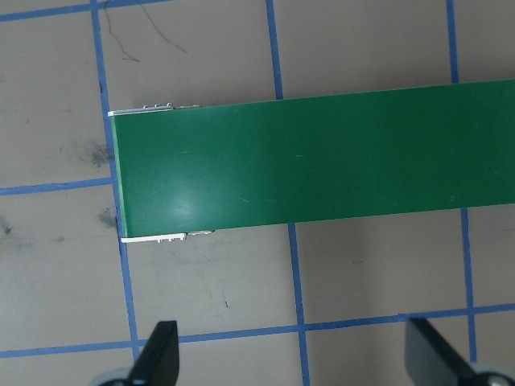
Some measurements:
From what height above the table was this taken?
The camera is at 52.0 centimetres.
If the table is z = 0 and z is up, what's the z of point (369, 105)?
It's 6.8 centimetres up.
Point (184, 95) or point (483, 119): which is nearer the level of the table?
It's point (184, 95).
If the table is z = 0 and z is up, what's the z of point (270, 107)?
It's 6.8 centimetres up.
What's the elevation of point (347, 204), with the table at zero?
It's 7.1 centimetres up.
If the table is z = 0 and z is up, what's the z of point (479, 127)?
It's 6.5 centimetres up.
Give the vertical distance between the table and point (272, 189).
Its height is 7.0 centimetres.
